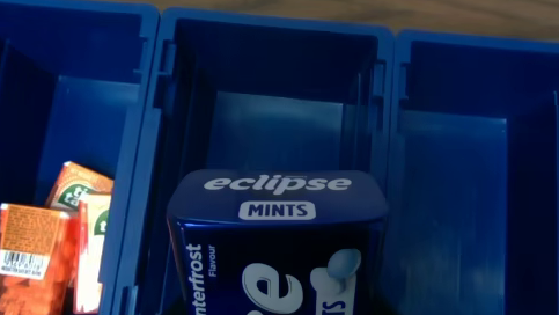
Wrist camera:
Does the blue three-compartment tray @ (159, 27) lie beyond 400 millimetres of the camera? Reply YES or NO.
NO
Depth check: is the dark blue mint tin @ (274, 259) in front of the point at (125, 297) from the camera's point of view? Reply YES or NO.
YES
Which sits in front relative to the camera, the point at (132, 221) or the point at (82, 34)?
point at (132, 221)
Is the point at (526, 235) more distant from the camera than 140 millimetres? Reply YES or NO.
YES
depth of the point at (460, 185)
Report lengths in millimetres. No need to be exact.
221
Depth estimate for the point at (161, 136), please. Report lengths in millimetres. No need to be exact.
152
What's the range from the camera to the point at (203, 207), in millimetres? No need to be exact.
63
